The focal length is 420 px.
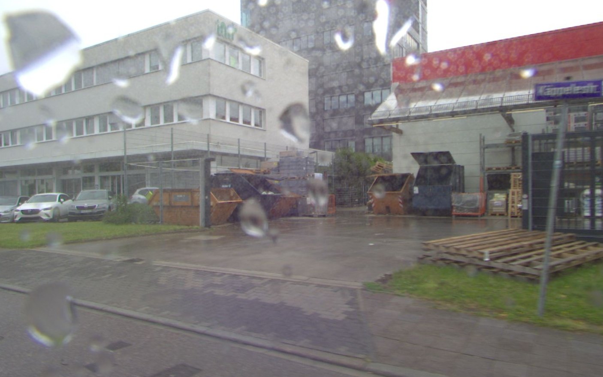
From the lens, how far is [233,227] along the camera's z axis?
51.8 feet

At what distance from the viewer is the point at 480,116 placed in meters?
18.9

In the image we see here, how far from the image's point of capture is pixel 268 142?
1255 inches

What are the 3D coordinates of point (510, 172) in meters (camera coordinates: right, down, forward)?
(10.48, -0.79, 21.50)

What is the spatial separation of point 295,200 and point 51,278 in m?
14.1

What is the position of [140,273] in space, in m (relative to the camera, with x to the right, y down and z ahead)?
(-3.14, 1.59, 8.07)

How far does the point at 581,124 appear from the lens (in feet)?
65.5

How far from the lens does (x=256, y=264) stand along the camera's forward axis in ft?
27.9

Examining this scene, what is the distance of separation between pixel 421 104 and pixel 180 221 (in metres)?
15.8

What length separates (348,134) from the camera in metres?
65.3

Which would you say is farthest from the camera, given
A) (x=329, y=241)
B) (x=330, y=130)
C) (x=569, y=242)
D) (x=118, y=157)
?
(x=330, y=130)

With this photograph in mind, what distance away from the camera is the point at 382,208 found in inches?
867

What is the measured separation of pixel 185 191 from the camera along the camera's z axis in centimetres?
1668

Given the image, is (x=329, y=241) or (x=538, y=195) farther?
(x=329, y=241)

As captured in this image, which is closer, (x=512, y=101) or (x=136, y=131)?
(x=512, y=101)

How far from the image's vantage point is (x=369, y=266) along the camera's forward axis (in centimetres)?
790

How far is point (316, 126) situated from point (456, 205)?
49573 millimetres

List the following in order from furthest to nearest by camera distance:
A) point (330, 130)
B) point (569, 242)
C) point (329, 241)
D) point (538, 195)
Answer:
point (330, 130) > point (329, 241) > point (538, 195) > point (569, 242)

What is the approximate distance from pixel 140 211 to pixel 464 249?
17.0 metres

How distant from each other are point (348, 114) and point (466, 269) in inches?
2360

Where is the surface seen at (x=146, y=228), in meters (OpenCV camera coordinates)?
(-5.33, 1.32, 14.25)

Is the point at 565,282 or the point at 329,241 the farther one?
the point at 329,241

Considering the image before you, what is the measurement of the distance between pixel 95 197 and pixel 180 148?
5521mm
